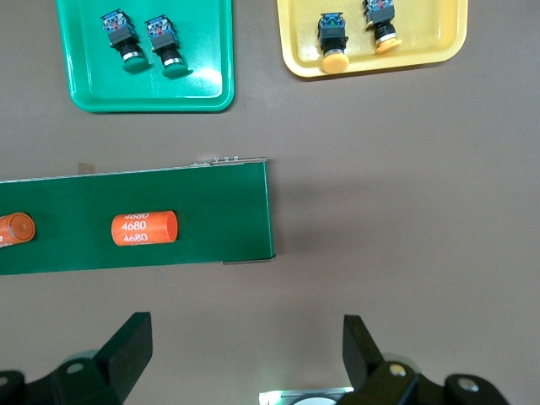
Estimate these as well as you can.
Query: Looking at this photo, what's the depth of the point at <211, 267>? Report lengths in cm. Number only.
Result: 58.7
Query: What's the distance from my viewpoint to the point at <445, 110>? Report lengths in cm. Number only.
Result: 51.5
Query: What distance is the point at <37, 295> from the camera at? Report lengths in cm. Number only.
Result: 60.6
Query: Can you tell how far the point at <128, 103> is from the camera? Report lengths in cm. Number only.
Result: 50.6
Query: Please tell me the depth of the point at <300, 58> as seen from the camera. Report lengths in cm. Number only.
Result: 49.5
